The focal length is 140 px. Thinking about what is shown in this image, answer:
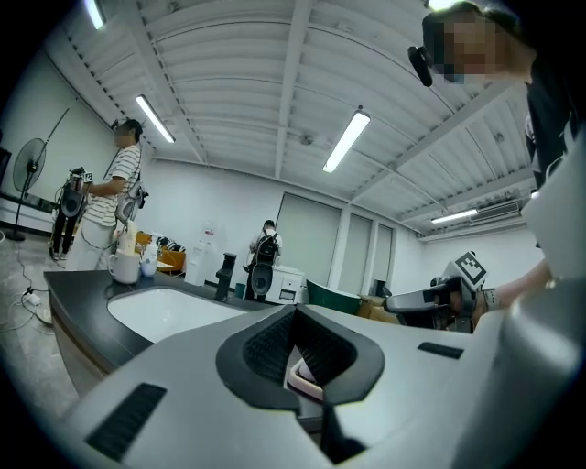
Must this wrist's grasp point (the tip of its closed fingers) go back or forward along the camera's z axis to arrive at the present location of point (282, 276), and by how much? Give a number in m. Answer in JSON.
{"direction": "forward", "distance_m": 2.325}

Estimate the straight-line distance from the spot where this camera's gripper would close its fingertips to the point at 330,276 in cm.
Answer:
338.8

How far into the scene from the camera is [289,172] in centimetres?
303.5

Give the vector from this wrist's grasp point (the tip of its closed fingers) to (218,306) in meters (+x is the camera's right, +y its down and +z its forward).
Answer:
(-0.263, 0.192, 0.302)

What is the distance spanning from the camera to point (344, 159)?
7.438ft

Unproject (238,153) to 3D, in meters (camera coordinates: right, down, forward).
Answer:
(-1.189, -1.813, 2.671)

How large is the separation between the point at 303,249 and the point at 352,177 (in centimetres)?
195.5

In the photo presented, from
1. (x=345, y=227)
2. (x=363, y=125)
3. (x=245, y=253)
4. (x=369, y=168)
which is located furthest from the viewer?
(x=345, y=227)

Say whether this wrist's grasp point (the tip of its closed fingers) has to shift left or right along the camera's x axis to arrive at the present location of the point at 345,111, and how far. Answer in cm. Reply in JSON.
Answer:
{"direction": "right", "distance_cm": 68.3}

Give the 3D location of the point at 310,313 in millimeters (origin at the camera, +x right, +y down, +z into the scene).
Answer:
(13, 56, 90)

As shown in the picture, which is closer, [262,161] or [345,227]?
[262,161]

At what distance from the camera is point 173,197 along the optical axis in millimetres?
2653

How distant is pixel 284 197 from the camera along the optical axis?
3.30 metres

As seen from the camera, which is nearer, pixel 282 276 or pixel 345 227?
pixel 282 276

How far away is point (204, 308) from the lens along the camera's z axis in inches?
14.50

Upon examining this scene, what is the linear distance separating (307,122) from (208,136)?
6.704 feet

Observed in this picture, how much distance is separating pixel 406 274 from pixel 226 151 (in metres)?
5.81

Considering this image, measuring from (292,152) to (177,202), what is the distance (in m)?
2.85

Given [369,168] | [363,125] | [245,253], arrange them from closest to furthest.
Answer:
[363,125] < [369,168] < [245,253]

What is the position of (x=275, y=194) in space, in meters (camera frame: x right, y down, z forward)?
(-0.410, -0.967, 3.178)

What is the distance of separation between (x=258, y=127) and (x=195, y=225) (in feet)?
7.79

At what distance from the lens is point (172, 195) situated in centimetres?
265.0

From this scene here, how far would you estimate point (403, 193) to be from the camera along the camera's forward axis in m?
2.53

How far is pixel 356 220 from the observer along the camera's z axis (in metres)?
3.55

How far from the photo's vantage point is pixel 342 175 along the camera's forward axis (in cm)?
269.4

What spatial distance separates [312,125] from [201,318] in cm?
240.4
